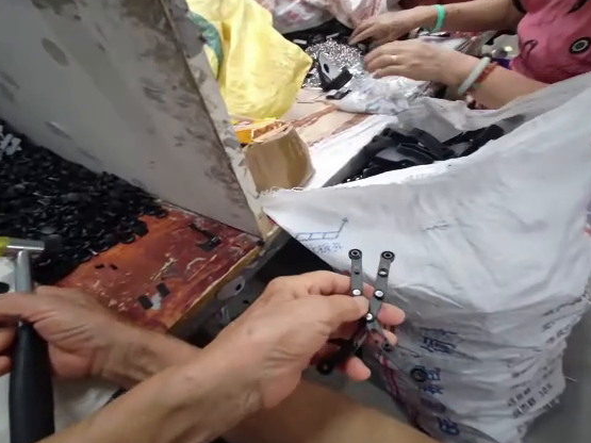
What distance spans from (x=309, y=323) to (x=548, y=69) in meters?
0.637

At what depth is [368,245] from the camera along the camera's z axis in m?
0.368

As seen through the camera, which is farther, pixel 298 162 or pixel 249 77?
pixel 249 77

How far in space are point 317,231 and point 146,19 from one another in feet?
0.939

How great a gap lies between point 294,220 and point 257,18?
56.1 centimetres

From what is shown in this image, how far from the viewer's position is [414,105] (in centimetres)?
55.1

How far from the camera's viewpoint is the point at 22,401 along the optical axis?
21.4 centimetres

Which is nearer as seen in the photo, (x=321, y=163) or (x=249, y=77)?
(x=321, y=163)

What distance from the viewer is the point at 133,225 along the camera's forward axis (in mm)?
393

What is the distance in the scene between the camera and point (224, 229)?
0.377m

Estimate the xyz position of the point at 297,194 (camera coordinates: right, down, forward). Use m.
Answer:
(0.002, -0.041, 0.373)

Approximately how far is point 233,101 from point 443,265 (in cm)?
42.2

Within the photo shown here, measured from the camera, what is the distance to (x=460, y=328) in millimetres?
417

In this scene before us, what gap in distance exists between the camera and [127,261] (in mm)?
361

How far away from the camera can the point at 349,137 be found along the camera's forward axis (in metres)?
0.490

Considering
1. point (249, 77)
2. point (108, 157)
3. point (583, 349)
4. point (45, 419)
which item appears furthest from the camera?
point (583, 349)

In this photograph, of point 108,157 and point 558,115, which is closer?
point 558,115

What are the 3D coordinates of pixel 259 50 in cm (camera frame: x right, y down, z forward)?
(-6.0, -37.0, 51.1)

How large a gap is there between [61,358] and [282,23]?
0.873m

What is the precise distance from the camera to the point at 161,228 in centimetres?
39.0

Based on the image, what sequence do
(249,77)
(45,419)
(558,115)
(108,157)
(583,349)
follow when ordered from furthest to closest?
(583,349)
(249,77)
(108,157)
(558,115)
(45,419)

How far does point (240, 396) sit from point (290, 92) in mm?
515

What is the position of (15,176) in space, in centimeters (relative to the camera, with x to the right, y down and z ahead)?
(-40.7, -8.7, 46.8)
